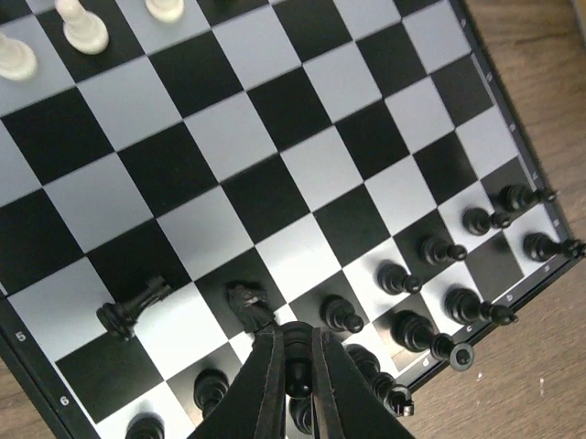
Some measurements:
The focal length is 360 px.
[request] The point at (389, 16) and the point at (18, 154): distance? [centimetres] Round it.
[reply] 18 centimetres
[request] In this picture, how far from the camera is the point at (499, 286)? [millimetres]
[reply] 200 millimetres
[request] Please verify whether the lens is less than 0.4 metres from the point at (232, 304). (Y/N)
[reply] Y
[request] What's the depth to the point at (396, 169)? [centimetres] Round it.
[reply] 18 centimetres
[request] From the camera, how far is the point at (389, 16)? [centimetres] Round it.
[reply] 19 centimetres
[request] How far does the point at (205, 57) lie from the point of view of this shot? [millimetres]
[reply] 161 millimetres
